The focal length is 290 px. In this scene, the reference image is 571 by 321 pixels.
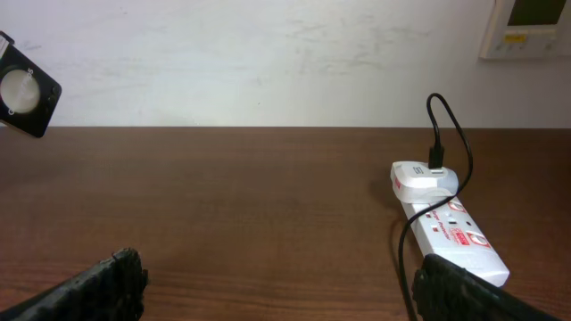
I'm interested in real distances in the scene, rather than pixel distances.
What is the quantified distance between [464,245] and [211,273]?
257 millimetres

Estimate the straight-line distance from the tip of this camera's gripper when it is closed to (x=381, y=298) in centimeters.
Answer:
21.8

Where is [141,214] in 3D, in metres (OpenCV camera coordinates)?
(-0.187, 0.073, 0.382)

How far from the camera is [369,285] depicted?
28.0 cm

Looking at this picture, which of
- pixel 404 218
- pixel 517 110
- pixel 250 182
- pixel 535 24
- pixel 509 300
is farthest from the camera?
pixel 517 110

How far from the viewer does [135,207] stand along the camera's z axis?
39.6 centimetres

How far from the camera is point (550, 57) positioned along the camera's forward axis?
52.3 cm

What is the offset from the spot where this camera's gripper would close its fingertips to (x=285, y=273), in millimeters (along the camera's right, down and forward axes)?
(2, 81, 200)

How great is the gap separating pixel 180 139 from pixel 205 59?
6.58 inches

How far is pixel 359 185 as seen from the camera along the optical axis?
430 mm

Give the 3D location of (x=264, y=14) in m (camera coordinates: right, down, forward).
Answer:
(-0.033, -0.263, 0.524)

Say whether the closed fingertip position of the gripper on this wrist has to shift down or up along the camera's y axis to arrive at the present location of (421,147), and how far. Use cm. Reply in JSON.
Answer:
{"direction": "up", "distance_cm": 5.7}

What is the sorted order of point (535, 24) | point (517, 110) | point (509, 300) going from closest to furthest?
point (509, 300)
point (535, 24)
point (517, 110)

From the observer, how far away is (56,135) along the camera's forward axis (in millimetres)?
618

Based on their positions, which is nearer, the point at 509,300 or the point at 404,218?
the point at 509,300

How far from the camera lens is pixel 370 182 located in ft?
1.424

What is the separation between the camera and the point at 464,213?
0.331 m

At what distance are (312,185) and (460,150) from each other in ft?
0.971

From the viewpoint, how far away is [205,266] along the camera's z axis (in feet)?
1.001

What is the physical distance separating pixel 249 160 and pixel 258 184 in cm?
7.4

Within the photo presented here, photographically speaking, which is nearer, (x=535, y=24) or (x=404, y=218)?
(x=404, y=218)

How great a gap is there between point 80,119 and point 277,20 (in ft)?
1.617

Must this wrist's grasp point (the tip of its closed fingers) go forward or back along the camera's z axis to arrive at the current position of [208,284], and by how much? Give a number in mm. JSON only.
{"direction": "forward", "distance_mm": 190}

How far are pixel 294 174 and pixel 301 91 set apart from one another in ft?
0.686

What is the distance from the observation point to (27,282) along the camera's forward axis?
0.293 metres

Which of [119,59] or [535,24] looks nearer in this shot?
[535,24]

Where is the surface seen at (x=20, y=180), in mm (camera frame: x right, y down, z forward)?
(-425, 34, 464)
